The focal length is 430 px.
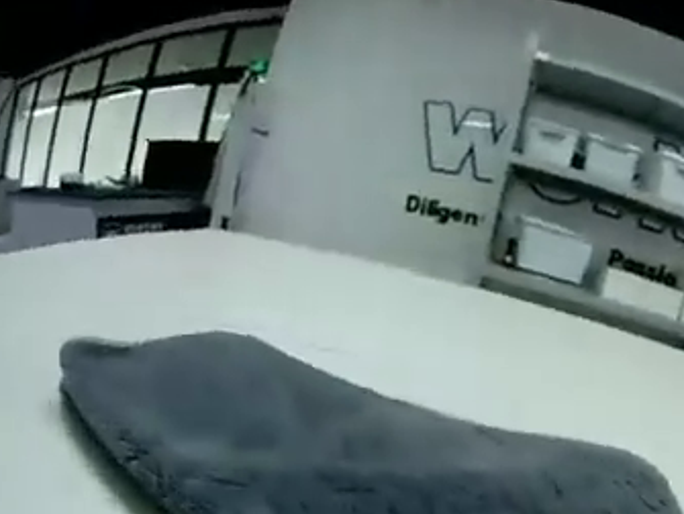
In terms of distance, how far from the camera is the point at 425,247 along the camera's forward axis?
8.856ft

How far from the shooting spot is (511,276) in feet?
6.596

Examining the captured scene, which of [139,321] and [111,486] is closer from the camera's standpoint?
[111,486]

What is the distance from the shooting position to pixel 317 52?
2.755 m

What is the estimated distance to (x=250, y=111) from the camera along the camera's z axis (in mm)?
2691

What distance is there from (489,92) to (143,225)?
221.4cm

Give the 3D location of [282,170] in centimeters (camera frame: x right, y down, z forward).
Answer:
(-41.1, -59.2, 288.4)

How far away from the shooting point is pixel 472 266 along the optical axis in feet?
8.508

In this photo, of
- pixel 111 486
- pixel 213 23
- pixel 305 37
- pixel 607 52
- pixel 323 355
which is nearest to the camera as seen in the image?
pixel 111 486

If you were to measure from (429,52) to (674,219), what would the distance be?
1.870 meters

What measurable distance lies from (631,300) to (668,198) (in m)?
0.582

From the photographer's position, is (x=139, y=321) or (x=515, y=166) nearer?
(x=139, y=321)

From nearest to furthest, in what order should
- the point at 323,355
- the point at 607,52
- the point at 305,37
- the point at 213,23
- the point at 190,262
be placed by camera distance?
the point at 323,355 < the point at 190,262 < the point at 607,52 < the point at 305,37 < the point at 213,23

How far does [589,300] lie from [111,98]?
521.6 cm

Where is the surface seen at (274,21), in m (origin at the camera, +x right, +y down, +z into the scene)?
(-0.729, -2.225, 3.604)

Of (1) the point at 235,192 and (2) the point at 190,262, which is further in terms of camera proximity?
(1) the point at 235,192

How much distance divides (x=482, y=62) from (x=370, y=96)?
74.7cm

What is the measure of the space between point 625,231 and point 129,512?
2739mm

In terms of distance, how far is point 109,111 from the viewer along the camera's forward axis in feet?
14.520

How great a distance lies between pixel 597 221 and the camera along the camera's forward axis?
228.1cm

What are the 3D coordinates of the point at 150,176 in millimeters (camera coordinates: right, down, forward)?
(-1857, -843, 3846)

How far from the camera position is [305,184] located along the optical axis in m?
2.857

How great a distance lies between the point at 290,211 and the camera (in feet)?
9.492
